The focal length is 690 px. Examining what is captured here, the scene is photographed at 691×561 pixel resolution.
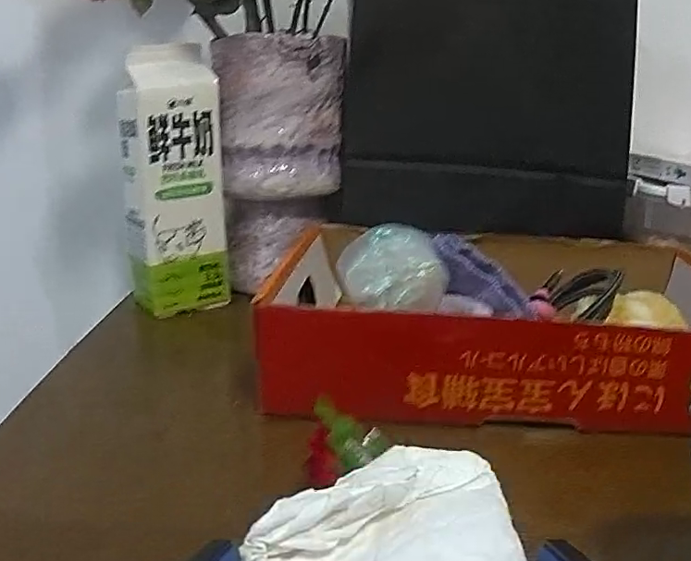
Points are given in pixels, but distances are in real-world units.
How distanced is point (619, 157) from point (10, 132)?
2.102 ft

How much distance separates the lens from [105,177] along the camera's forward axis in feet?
2.382

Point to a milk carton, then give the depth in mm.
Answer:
[174,185], 559 mm

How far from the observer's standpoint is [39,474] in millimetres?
339

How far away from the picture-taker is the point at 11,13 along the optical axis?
680 millimetres

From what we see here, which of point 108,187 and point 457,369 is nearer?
point 457,369

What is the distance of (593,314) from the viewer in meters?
0.406

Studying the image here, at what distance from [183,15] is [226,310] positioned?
12.76 inches

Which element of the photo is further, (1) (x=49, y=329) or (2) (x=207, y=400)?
(1) (x=49, y=329)

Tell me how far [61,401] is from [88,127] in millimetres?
391

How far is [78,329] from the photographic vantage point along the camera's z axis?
0.778 metres

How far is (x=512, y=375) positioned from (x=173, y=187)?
1.072ft

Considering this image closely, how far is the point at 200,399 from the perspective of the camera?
1.407ft

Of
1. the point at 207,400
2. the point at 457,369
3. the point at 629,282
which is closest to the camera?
the point at 457,369

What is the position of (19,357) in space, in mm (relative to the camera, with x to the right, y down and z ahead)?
(-407, 84, 791)

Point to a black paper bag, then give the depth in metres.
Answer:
(493, 92), 0.577 metres

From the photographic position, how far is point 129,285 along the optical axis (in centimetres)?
75.8

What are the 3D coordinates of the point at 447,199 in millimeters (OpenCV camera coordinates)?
(88, -73, 601)

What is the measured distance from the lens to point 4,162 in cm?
72.6
